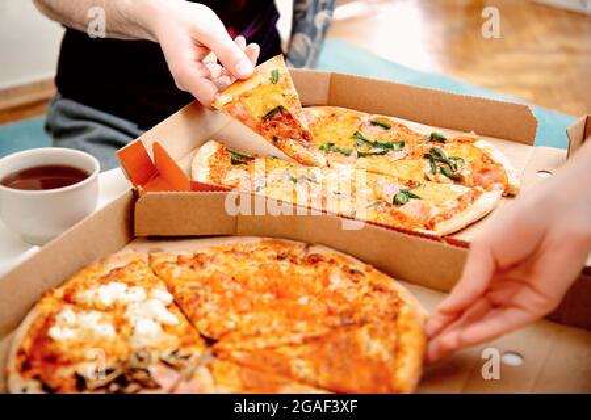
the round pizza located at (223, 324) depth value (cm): 80.9
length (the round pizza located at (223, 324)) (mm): 295
